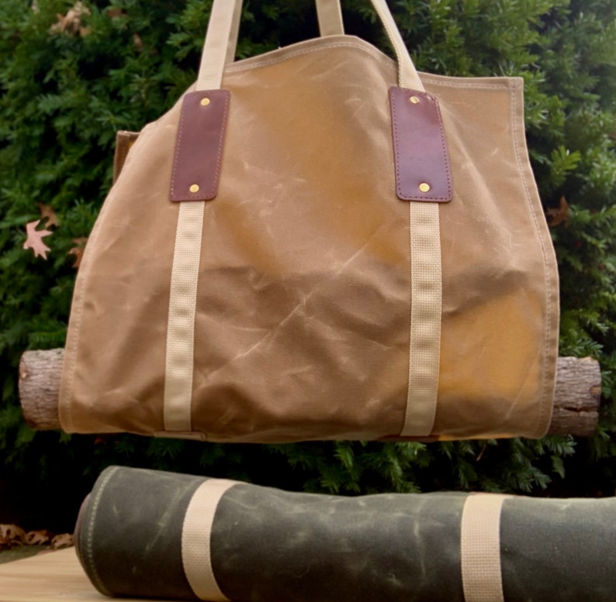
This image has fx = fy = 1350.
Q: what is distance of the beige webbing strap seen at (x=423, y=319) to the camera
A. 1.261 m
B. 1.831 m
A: A
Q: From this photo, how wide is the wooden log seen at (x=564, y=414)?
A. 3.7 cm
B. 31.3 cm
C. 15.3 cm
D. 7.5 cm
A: D
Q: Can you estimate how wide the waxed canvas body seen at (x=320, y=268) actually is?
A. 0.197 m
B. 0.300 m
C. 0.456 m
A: C
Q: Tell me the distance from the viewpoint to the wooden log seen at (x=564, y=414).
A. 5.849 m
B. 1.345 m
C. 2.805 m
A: B
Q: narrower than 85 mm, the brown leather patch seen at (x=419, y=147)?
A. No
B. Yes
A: B
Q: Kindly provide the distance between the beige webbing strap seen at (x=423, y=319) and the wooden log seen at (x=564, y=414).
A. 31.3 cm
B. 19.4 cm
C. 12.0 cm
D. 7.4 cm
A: B
